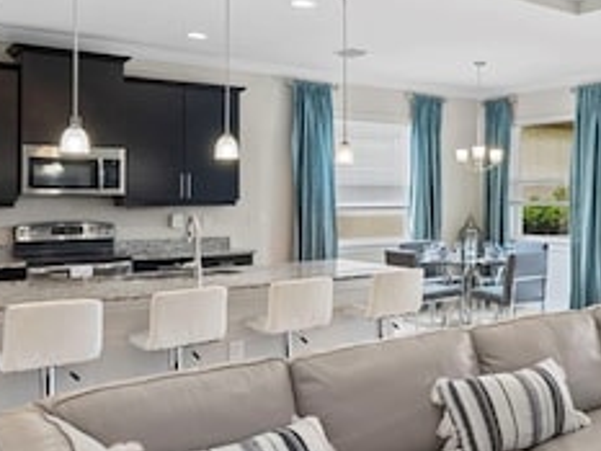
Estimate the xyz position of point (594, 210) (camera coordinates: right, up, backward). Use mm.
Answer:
(3155, 160, -7459)

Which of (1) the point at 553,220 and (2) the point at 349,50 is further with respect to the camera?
(1) the point at 553,220

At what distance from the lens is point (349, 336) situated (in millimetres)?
5413

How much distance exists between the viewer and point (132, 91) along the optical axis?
692 cm

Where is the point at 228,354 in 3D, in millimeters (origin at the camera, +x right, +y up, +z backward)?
(-388, -798, -4927)

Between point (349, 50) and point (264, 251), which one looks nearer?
point (349, 50)

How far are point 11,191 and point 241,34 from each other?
2.13m

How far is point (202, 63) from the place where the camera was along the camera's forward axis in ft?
24.6

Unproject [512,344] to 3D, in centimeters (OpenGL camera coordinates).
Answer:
(89, -50, -300)

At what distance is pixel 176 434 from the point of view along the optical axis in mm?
2345

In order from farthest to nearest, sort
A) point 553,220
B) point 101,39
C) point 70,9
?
point 553,220
point 101,39
point 70,9

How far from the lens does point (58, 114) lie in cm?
659

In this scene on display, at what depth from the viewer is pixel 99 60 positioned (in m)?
6.72

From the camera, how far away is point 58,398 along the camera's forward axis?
95.6 inches

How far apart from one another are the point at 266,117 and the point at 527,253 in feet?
9.83

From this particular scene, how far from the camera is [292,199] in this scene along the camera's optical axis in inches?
314

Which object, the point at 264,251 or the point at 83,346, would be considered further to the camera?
the point at 264,251

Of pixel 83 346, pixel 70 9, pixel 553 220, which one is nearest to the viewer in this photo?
pixel 83 346

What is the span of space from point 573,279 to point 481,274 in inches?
43.2

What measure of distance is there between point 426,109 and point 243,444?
7033 mm

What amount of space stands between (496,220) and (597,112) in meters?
2.10

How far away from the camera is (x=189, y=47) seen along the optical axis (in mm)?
7019

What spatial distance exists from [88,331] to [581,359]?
2349 mm
